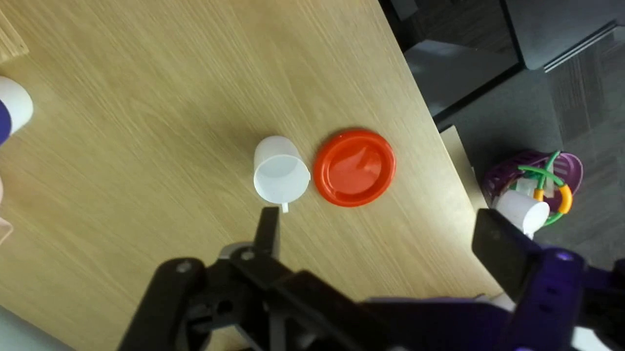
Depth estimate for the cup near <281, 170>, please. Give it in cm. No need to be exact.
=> 50 centimetres.
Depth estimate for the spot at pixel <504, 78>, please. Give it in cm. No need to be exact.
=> 79 centimetres.
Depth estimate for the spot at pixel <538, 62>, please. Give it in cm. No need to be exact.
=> 59 centimetres.
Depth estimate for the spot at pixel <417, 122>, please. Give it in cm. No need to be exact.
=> 56 centimetres.
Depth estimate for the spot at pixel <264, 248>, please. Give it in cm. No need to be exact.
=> 12 centimetres.
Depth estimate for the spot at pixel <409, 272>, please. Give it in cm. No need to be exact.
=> 70 centimetres.
